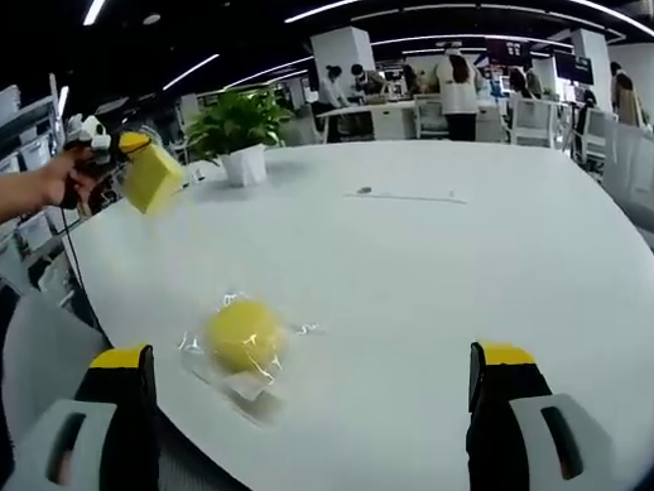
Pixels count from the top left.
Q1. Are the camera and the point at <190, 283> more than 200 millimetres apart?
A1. yes

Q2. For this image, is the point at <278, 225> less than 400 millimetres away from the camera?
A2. no

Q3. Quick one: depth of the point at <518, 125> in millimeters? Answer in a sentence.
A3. I'd estimate 1824 millimetres.

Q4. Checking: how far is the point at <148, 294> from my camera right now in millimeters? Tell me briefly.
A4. Around 409 millimetres.

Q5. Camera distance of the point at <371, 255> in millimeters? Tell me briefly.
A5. About 411 millimetres.

